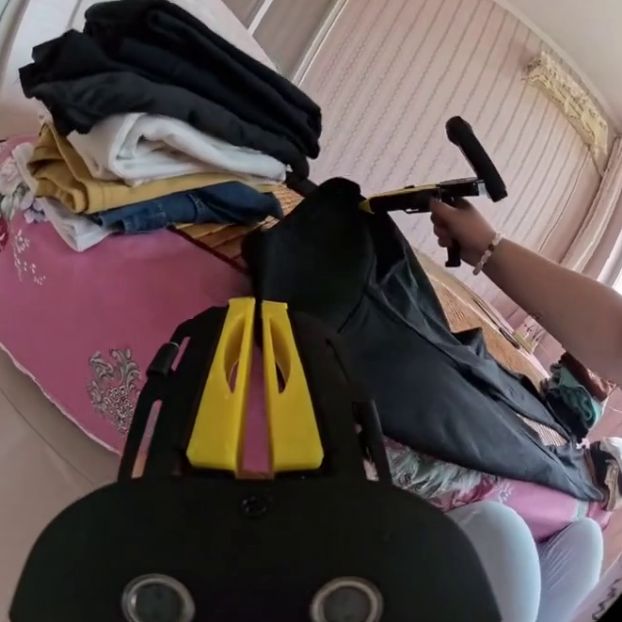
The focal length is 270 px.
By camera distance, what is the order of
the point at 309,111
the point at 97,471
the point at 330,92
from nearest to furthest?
the point at 309,111 → the point at 97,471 → the point at 330,92

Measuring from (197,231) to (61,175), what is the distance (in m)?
0.208

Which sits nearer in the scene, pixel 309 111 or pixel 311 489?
pixel 311 489

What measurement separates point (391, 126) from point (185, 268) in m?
2.783

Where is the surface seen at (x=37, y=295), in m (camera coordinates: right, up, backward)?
(-0.396, 0.018, -0.249)

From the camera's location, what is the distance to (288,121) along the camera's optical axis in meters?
0.316

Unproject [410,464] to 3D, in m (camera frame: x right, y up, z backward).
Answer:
(0.130, -0.188, -0.291)

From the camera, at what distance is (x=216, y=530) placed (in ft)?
0.136

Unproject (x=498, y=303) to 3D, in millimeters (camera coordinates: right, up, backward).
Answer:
(2269, 63, -2805)

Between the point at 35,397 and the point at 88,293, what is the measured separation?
0.652 meters

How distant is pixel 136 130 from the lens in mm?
168

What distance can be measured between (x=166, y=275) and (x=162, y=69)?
229mm

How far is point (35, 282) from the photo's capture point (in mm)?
242

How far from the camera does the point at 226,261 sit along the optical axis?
0.346 metres

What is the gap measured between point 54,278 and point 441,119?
310.8 cm

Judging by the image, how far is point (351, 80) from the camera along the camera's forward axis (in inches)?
79.72

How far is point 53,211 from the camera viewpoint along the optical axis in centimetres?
21.0

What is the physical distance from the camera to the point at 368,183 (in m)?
2.517

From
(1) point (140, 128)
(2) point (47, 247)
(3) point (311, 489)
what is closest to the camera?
(3) point (311, 489)

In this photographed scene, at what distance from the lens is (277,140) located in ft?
1.092

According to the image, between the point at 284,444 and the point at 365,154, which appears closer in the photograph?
the point at 284,444

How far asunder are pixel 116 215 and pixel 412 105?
2938 millimetres
